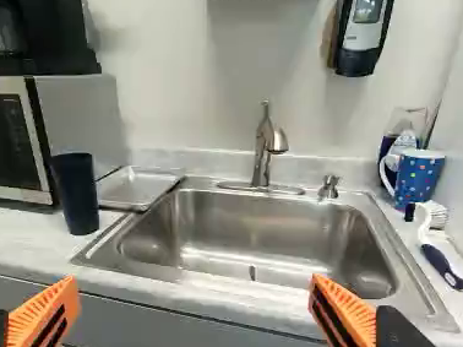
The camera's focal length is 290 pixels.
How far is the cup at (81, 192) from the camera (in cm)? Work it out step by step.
Physical span ≈ 7.5 cm
Edges: (59, 196), (96, 191)
Span in pixels = √((96 − 59)² + (196 − 191)²) = 37 px
Distance = focal length × physical span / span in pixels = 290 × 7.5 / 37 = 58.8 cm
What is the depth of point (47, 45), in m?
0.708
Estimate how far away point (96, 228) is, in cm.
66.2
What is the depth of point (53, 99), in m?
0.674
